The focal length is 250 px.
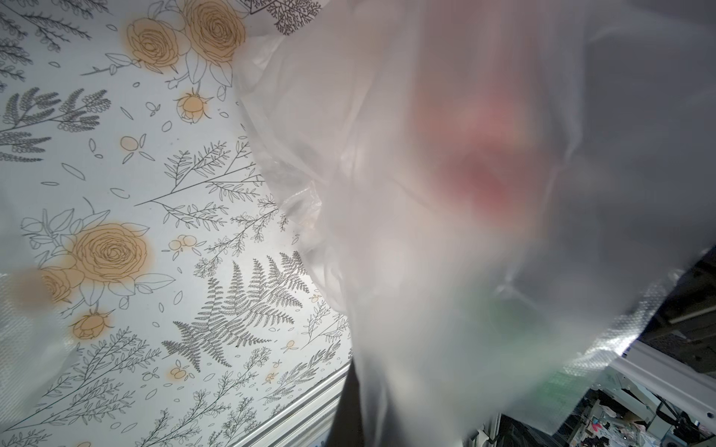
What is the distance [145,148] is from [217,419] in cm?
26.8

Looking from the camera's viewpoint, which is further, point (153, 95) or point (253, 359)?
point (253, 359)

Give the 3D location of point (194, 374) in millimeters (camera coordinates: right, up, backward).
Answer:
(-164, -140, -247)

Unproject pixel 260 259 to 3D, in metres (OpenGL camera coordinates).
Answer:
(-0.101, -0.035, -0.251)

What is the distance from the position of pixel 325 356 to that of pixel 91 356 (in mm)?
226

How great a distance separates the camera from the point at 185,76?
0.182m

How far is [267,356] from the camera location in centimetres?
28.7

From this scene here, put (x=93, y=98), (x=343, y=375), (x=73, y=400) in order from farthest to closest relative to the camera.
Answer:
(x=343, y=375)
(x=73, y=400)
(x=93, y=98)

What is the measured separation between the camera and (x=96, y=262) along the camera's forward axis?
0.183 m

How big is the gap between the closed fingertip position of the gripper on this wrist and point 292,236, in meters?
0.186

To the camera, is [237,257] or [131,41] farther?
[237,257]

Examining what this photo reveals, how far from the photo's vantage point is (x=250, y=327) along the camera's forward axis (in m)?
0.264

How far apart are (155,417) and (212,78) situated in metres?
0.291

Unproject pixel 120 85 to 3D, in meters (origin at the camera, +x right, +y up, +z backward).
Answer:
(-0.159, 0.085, -0.166)

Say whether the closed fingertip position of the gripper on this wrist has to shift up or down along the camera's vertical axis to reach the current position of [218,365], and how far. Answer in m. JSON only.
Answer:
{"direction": "down", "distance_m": 0.087}

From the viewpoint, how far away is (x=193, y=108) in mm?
190

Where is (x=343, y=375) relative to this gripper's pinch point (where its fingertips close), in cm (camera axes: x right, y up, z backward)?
(-2.7, -16.0, -27.4)

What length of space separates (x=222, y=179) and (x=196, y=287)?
95mm

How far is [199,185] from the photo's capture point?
0.673ft

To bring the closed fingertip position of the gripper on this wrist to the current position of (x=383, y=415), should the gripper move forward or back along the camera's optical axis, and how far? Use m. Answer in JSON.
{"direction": "back", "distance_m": 0.030}

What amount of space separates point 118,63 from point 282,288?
0.210 metres

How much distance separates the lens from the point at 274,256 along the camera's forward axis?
0.259 m

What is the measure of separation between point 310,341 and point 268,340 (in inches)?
2.19

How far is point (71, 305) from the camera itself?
18.2 centimetres

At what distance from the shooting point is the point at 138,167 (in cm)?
18.2

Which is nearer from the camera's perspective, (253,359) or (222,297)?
(222,297)

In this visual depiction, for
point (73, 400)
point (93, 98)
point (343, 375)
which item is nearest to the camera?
point (93, 98)
